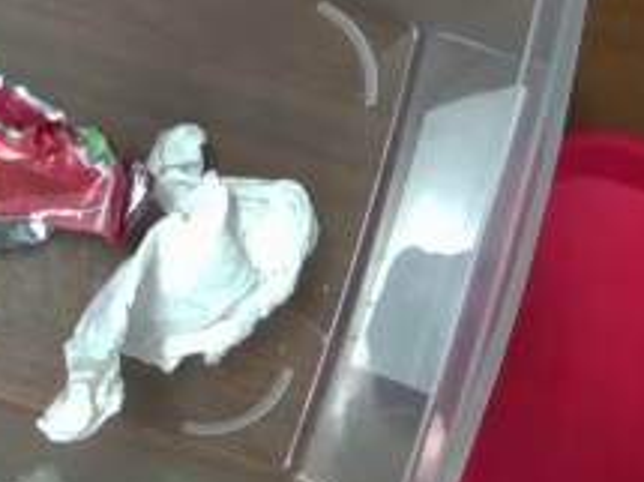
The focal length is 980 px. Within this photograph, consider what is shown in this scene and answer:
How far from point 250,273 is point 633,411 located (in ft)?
0.479

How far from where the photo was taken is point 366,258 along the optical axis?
318 mm

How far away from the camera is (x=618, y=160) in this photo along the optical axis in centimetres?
33.0

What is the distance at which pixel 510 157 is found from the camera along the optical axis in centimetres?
23.4

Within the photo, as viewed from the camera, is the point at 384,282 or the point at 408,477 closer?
the point at 408,477

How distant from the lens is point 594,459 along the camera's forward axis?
1.090 ft

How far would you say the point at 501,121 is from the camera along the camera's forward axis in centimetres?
24.4

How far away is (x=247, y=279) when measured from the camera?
0.923 ft

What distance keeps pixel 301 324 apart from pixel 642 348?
119 millimetres

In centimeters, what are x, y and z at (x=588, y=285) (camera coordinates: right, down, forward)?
(9.0, 1.5, 33.4)

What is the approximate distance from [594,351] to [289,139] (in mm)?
126

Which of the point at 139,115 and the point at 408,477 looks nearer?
the point at 408,477

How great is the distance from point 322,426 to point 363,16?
0.135 meters

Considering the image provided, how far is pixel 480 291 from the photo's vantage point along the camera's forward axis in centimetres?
22.8

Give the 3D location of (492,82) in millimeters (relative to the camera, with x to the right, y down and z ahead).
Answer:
(46, -43, 260)

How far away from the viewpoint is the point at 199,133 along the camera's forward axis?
293 millimetres

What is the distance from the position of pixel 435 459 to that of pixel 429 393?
1.6 centimetres

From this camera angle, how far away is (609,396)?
0.334 meters

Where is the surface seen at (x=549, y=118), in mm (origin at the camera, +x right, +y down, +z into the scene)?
(54, -30, 233)
